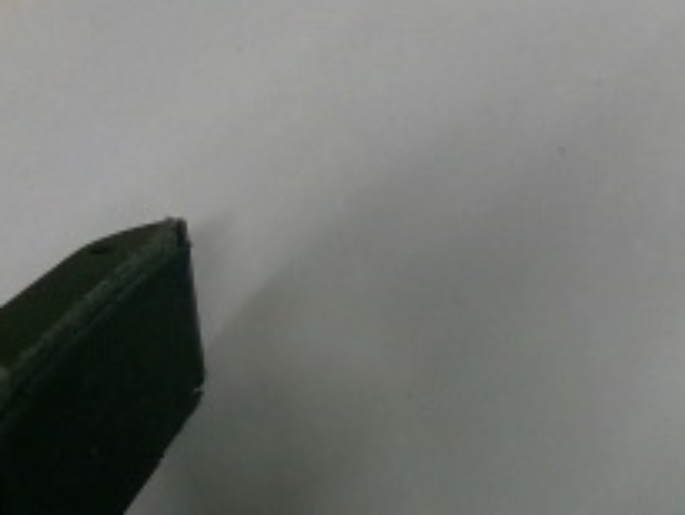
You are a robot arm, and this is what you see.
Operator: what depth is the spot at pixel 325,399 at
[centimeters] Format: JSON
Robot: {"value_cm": 10.5}
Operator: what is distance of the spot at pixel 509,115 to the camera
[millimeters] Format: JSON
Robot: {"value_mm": 116}
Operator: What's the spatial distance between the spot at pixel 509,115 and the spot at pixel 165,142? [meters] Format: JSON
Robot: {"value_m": 0.056}
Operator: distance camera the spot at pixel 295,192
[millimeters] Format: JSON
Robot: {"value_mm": 117}
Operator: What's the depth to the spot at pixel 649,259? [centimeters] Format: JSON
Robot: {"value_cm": 10.4}
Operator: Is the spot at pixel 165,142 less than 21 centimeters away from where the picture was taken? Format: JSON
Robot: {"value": true}
